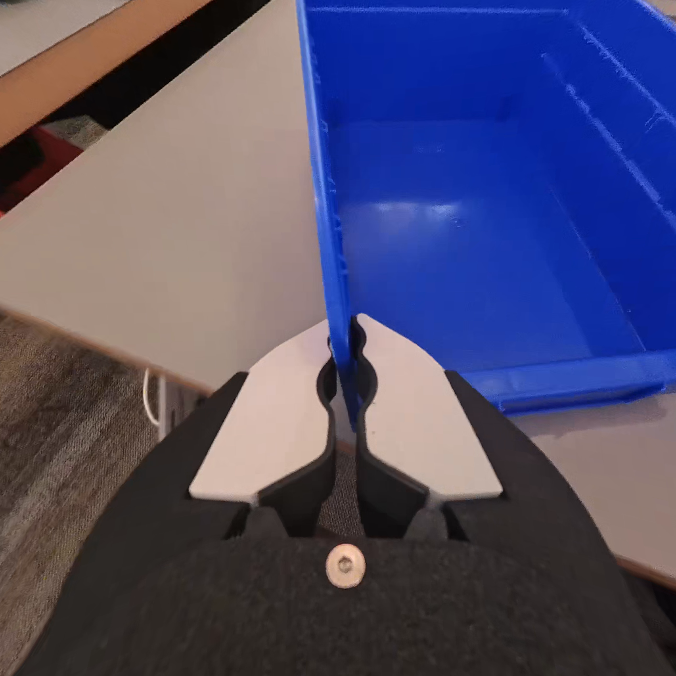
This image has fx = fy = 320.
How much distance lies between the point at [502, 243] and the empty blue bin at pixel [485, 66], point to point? approx 159 mm
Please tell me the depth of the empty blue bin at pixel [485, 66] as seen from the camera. The empty blue bin at pixel [485, 66] sits about 268 mm away.
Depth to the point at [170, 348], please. Around 198 mm.
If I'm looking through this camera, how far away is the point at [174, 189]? Somewhere near 263 mm.
